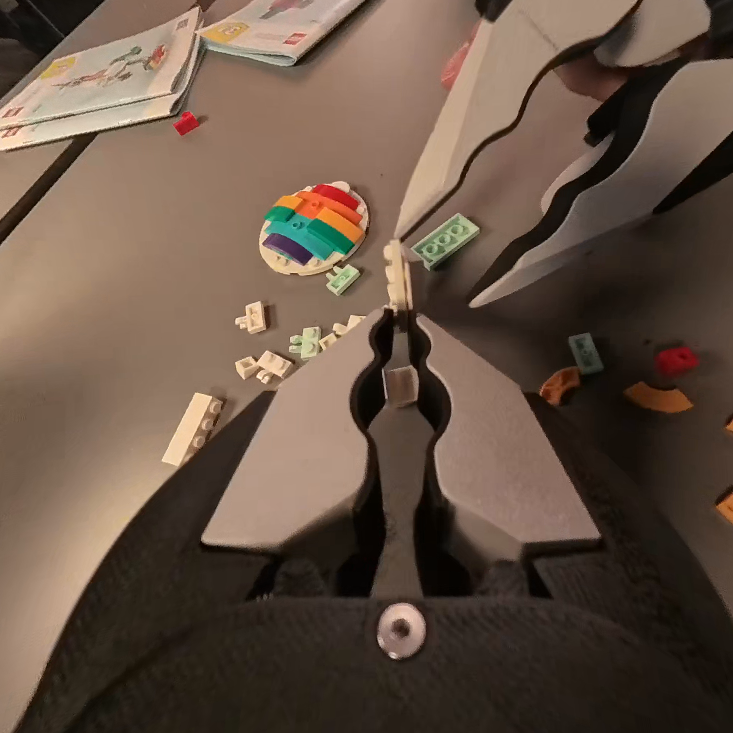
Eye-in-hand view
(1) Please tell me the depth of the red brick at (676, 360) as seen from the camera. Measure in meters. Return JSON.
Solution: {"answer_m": 0.136}
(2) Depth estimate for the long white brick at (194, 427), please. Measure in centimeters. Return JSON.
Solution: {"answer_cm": 18.6}
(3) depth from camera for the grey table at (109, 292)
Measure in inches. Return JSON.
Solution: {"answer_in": 10.1}
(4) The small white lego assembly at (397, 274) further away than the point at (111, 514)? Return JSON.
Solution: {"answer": false}
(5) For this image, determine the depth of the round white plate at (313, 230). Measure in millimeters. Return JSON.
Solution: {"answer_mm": 209}
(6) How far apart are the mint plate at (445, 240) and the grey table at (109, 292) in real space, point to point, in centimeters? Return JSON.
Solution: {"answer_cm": 20.1}
